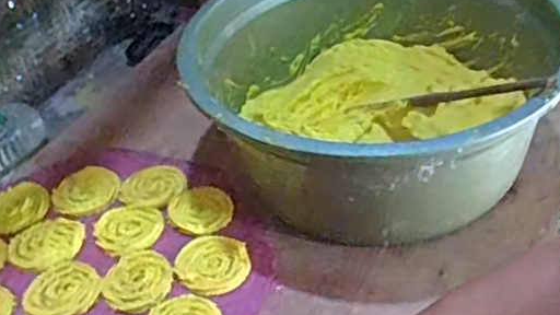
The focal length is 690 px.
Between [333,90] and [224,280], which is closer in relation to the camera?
[224,280]

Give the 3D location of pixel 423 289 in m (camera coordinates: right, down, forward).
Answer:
(0.145, 0.133, 0.686)

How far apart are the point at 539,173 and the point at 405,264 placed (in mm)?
215

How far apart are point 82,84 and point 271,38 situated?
430 mm

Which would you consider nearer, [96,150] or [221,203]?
[221,203]

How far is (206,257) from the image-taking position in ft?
2.436

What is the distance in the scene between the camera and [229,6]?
0.812 meters

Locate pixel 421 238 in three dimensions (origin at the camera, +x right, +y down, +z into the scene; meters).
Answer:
(0.150, 0.086, 0.719)

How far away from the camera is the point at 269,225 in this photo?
771 millimetres

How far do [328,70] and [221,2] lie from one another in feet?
0.598

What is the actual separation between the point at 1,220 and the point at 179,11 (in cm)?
66.3

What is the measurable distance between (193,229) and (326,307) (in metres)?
0.190

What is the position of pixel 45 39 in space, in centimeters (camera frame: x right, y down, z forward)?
(-38.5, -19.4, 115.9)

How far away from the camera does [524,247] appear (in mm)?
713

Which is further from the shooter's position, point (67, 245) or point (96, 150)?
point (96, 150)

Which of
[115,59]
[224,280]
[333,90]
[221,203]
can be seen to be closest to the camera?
[224,280]

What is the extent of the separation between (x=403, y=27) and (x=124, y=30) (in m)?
0.587

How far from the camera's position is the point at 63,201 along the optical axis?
840 millimetres

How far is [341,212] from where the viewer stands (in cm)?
69.9

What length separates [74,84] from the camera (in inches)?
47.20

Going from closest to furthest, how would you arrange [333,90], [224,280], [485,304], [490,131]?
[485,304]
[490,131]
[224,280]
[333,90]

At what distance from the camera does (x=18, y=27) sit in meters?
1.112

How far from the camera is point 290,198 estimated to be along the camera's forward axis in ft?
2.357
